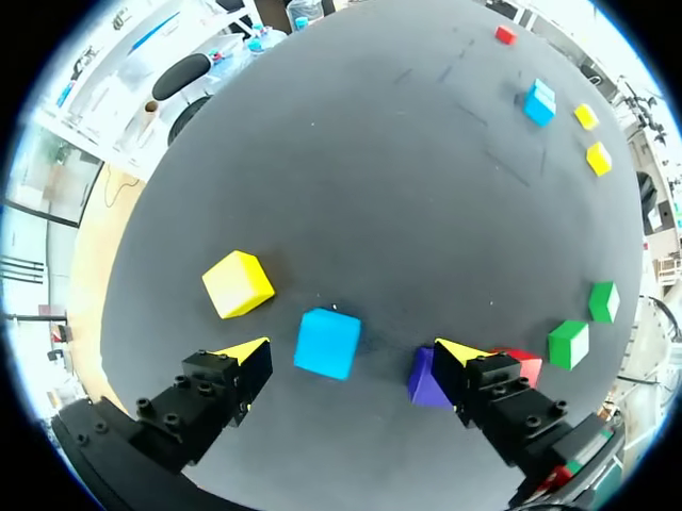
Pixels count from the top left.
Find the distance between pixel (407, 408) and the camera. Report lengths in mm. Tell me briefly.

Looks like 127 mm.

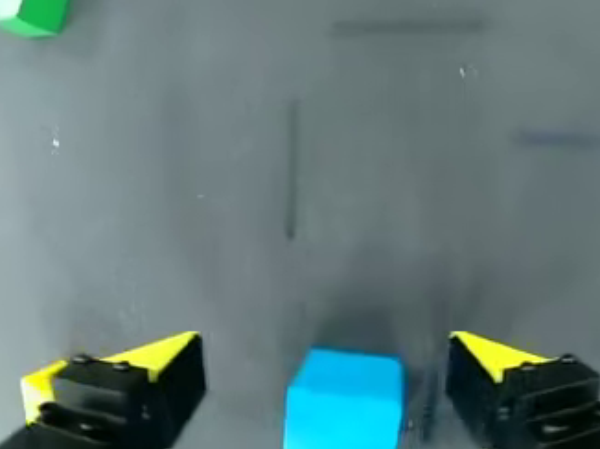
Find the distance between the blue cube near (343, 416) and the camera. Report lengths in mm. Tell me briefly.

Looks like 90 mm.

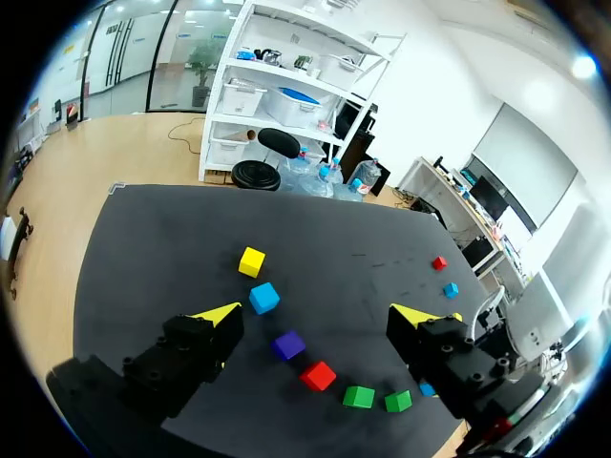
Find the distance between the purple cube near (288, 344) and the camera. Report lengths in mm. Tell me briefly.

Looks like 217 mm.

